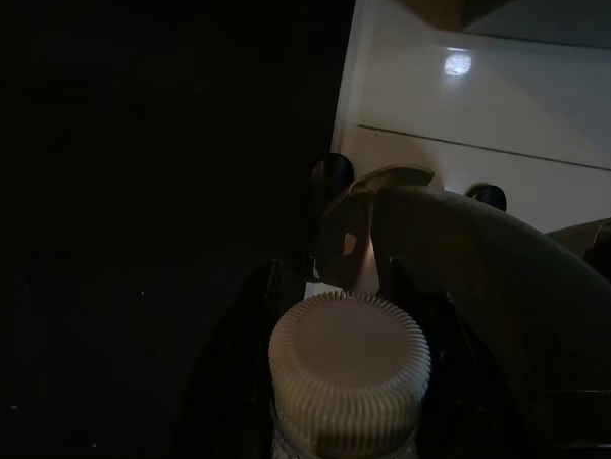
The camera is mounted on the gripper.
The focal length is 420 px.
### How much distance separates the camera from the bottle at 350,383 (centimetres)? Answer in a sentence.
In camera coordinates, the bottle at 350,383 has a depth of 6.6 cm.

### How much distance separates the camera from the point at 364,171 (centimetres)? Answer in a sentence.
In camera coordinates, the point at 364,171 has a depth of 60.8 cm.

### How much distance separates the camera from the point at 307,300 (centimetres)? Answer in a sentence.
In camera coordinates, the point at 307,300 has a depth of 8.2 cm.

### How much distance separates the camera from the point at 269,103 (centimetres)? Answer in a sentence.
In camera coordinates, the point at 269,103 has a depth of 58.5 cm.

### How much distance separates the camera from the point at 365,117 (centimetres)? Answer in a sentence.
In camera coordinates, the point at 365,117 has a depth of 59.2 cm.

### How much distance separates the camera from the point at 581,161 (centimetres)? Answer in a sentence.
In camera coordinates, the point at 581,161 has a depth of 62.8 cm.

